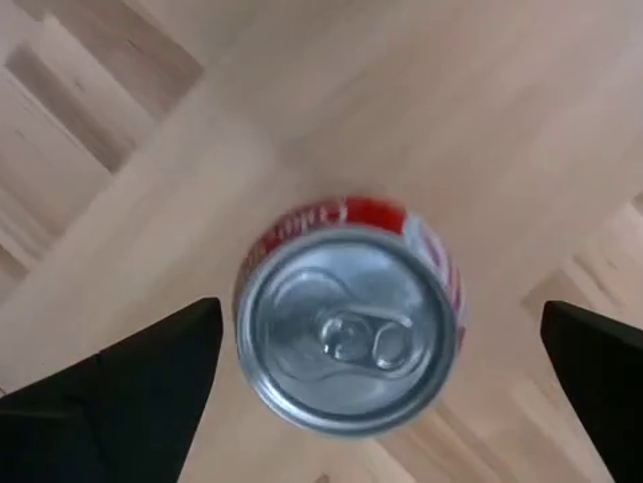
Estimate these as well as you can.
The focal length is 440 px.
Measured from the camera, the point at (x=225, y=289) is 23.7 centimetres away.
The point at (x=30, y=361) lies at a distance from the point at (x=225, y=289) of about 12.3 centimetres.
The point at (x=323, y=332) sits 10.4 centimetres from the camera.
The photo places the point at (x=30, y=361) at a depth of 25.6 centimetres.
Of the point at (x=7, y=220) and the point at (x=107, y=314), the one sitting further away is the point at (x=7, y=220).
In this photo, of the point at (x=26, y=145) and the point at (x=213, y=246), the one closer to the camera is the point at (x=213, y=246).
